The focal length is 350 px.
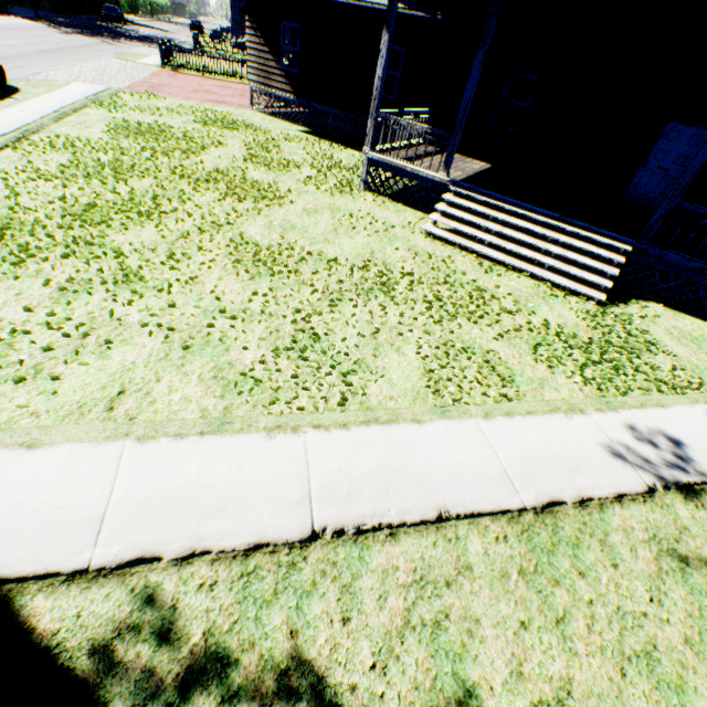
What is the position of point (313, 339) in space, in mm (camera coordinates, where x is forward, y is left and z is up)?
(5316, 606, 208)

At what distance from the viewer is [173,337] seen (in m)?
4.91

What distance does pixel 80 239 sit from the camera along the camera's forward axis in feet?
20.9

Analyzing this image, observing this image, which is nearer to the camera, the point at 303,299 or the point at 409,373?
the point at 409,373

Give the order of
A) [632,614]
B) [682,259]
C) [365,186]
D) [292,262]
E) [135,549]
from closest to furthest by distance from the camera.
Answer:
[135,549] → [632,614] → [292,262] → [682,259] → [365,186]

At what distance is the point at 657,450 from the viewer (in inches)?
184

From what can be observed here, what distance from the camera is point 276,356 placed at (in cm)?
487

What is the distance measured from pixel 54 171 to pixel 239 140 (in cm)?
665

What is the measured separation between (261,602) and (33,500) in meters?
2.15

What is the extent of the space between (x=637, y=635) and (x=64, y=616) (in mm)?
4529

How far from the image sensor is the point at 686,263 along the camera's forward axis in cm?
770

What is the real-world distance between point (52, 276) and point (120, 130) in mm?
9240

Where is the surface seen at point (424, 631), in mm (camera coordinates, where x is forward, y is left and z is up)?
(2787, -562, -2190)

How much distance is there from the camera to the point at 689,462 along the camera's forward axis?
4609 mm

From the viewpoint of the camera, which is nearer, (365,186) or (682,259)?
(682,259)

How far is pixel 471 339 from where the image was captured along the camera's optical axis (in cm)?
604

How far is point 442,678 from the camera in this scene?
2592mm

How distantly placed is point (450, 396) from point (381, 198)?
8.06m

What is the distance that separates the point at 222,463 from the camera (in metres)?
3.56

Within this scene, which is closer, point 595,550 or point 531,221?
point 595,550

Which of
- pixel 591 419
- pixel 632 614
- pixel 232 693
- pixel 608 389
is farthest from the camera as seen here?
pixel 608 389

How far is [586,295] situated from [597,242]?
164 centimetres

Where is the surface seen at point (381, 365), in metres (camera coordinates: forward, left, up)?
(5.19, -0.41, -0.17)
